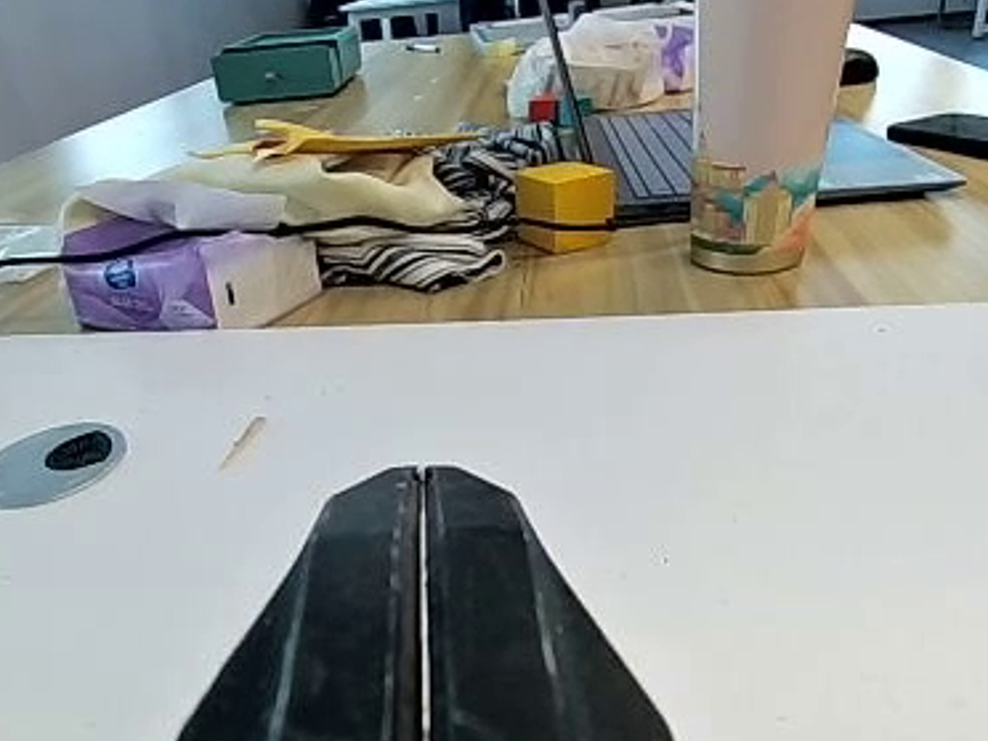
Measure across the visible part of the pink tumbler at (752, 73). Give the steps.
Physical size ≈ 6.9 cm
Edge pixels: (698, 62), (838, 92)
Apparent size = sqrt((838 - 698)^2 + (92 - 62)^2) = 143 px
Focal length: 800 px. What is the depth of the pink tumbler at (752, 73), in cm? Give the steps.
Distance = focal length * physical size / apparent size = 800 * 6.9 / 143 = 38.6 cm
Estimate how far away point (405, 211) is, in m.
0.483
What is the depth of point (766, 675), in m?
0.204
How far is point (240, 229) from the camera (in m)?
0.452
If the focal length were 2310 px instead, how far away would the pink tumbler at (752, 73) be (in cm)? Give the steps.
Distance = focal length * physical size / apparent size = 2310 * 6.9 / 143 = 111.5 cm
